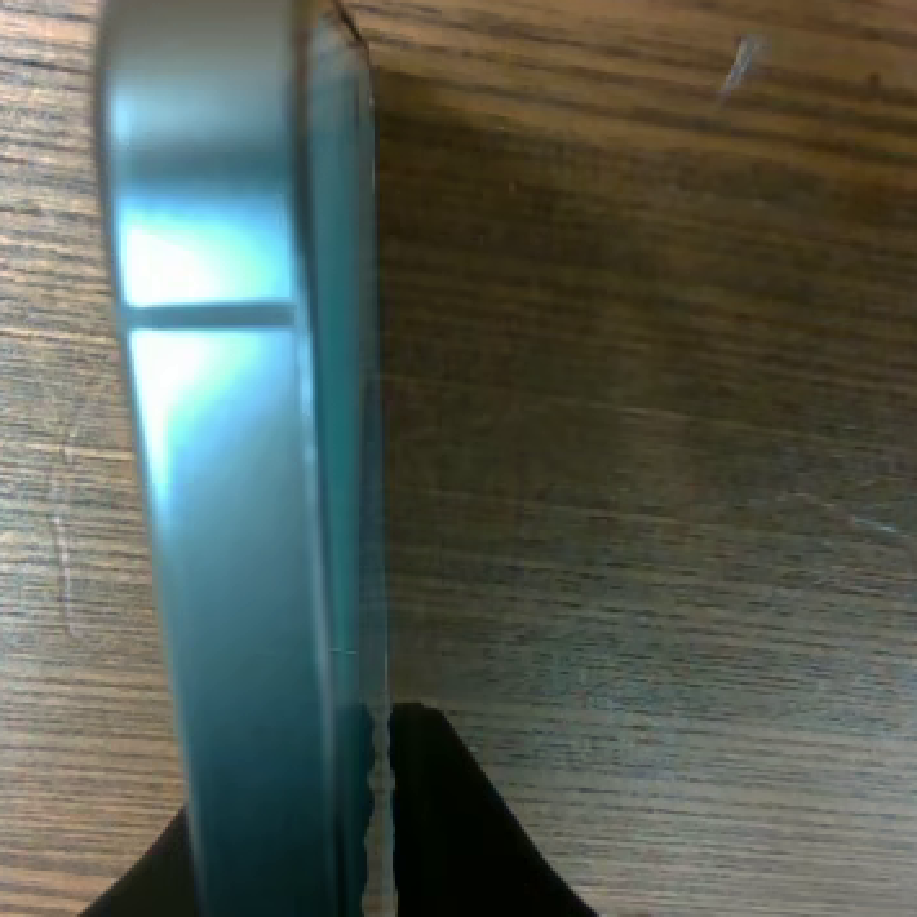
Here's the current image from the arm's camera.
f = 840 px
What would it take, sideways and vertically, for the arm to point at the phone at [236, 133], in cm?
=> Left 0.5 cm, up 6.8 cm
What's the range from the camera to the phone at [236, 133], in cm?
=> 4.4 cm
